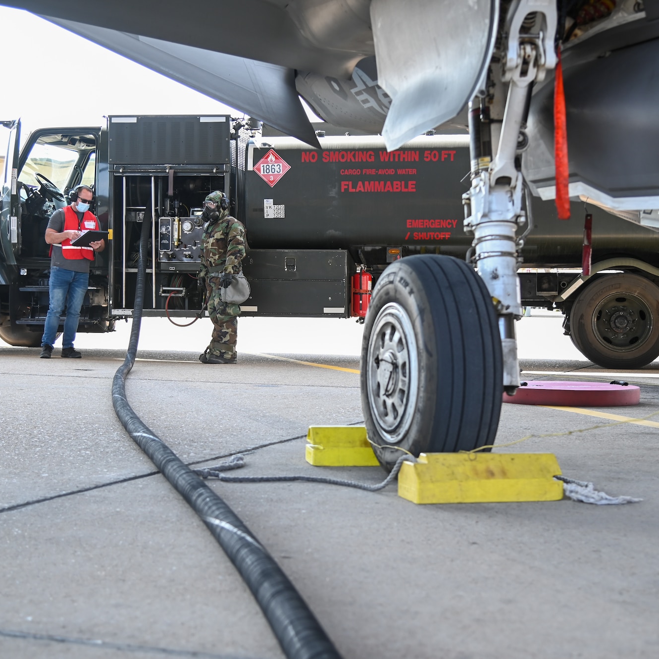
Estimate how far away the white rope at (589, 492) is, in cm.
232.4
